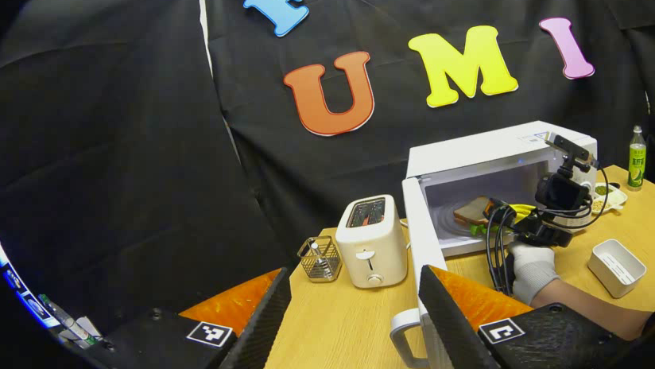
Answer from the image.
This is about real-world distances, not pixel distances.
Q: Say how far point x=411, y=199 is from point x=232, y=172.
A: 0.662 meters
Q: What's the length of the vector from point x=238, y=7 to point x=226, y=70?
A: 0.318 meters
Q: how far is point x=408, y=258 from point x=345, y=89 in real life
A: 0.610 meters
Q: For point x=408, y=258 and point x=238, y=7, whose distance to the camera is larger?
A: point x=238, y=7
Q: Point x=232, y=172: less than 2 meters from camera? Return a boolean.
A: true
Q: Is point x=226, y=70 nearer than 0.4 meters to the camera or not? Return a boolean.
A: false
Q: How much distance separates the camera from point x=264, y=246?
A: 0.906 meters
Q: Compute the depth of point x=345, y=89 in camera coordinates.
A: 0.776 meters
